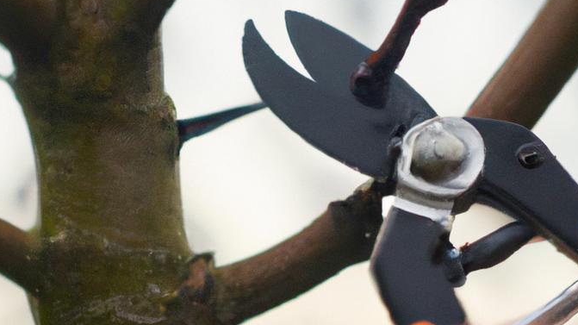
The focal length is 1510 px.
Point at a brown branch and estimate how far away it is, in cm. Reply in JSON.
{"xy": [301, 259], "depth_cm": 48.7}
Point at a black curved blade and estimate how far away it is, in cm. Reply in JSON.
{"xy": [331, 96], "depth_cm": 48.3}
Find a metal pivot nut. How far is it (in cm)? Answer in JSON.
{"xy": [438, 153], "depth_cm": 46.8}
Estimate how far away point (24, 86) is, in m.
0.495
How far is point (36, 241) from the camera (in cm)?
48.8
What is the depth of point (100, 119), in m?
0.494
